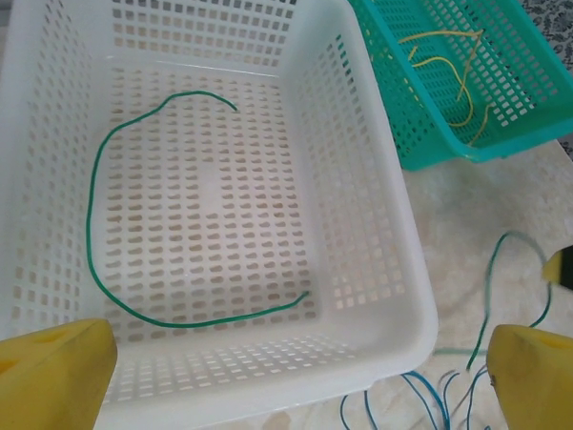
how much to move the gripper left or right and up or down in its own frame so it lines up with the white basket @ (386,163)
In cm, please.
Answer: To center the white basket @ (386,163) on the tool axis, the gripper moves 6.7cm to the right and 2.9cm down.
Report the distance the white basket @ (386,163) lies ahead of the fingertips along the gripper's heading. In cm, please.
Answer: For the fingertips to be even with the white basket @ (386,163), the arm must advance 21.1cm.
